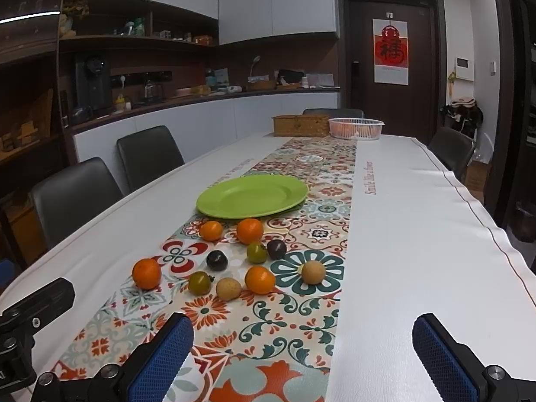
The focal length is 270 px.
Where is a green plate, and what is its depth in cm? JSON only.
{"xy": [250, 196], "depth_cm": 53.7}
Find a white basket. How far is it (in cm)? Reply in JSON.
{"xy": [343, 127], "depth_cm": 109.0}
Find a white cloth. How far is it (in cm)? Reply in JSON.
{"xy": [425, 248], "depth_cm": 36.5}
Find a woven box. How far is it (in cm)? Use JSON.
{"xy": [286, 125], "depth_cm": 118.6}
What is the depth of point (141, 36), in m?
1.10
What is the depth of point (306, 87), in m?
2.07
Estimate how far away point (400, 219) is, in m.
0.45
